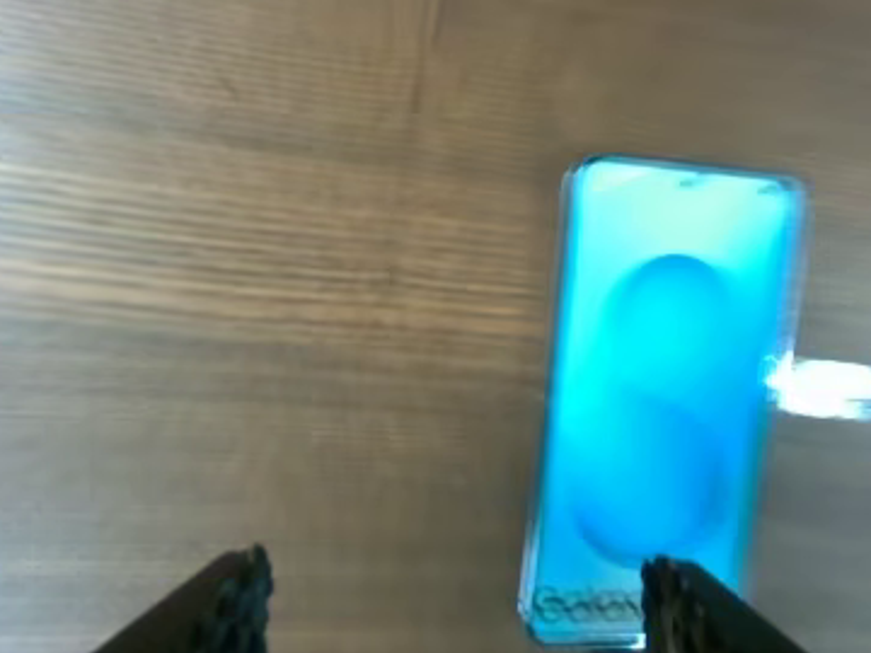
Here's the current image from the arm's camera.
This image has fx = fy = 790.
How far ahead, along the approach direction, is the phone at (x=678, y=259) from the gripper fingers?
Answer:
about 5.5 inches
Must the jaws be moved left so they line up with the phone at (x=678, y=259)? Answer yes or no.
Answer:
no
